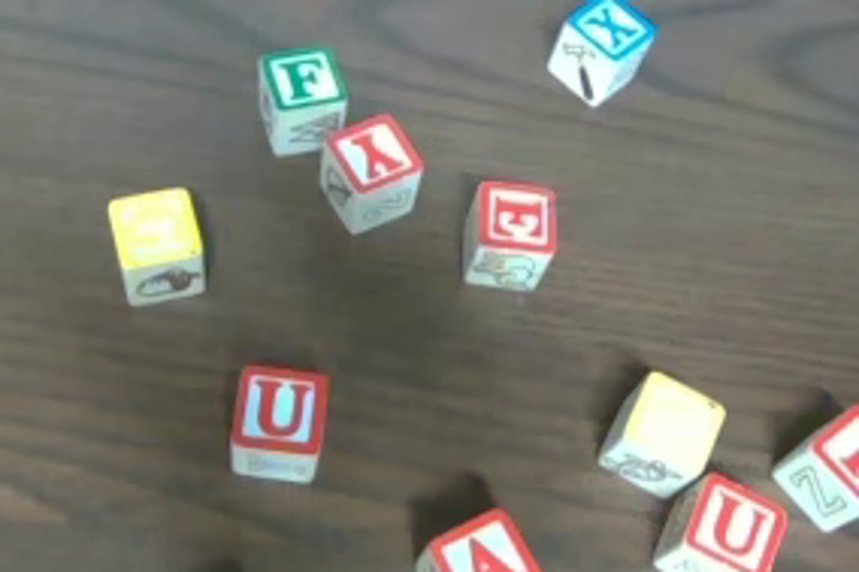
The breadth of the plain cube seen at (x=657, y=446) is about 3.3 cm.
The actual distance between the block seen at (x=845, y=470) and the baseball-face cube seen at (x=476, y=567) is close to 14.0 cm.
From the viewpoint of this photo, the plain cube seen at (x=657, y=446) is 34.5 cm away.
